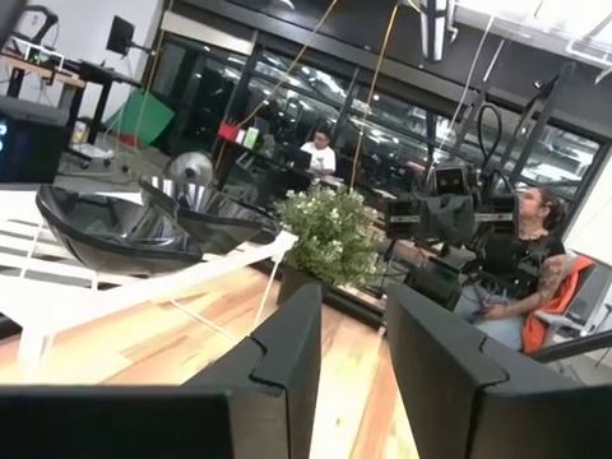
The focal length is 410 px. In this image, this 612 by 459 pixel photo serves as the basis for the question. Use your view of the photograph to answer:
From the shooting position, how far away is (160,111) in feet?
16.012

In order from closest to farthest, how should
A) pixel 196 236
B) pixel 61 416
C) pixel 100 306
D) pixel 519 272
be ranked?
pixel 61 416 < pixel 100 306 < pixel 196 236 < pixel 519 272

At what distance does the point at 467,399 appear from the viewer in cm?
6.1

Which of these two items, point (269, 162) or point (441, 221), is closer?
point (441, 221)

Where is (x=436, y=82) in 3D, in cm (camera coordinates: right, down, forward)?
(131.9, -148.4, 412.8)

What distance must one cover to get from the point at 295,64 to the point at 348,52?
0.590 metres

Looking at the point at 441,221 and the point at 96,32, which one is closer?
the point at 441,221

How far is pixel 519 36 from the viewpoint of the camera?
3.915 meters

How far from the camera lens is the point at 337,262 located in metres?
0.611

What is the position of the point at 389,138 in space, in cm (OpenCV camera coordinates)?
(86.8, -94.5, 427.0)

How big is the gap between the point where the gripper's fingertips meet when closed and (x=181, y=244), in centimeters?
18.4

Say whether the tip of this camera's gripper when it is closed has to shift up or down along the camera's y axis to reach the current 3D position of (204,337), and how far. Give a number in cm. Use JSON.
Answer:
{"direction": "down", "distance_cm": 11.6}

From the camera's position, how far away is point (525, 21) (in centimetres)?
380.4

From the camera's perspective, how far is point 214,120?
4749 millimetres

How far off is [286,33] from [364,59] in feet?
2.993

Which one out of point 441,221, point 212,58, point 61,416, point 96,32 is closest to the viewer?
point 61,416

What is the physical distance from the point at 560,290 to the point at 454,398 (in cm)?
254.4

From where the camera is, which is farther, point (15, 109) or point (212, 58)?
point (212, 58)

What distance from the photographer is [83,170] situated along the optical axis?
3831mm

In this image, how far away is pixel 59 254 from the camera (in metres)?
0.268

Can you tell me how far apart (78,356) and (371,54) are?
4424 millimetres

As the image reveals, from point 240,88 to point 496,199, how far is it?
14.676ft

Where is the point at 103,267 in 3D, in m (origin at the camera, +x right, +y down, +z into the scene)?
(-0.120, 0.022, 0.249)

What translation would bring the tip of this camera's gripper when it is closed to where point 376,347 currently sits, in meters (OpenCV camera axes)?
(0.108, 0.181, 0.592)

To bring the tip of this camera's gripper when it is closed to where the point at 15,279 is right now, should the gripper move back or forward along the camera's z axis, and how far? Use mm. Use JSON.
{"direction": "forward", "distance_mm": 110}

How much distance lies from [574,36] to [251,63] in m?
3.228

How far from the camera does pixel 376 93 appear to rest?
428.2 cm
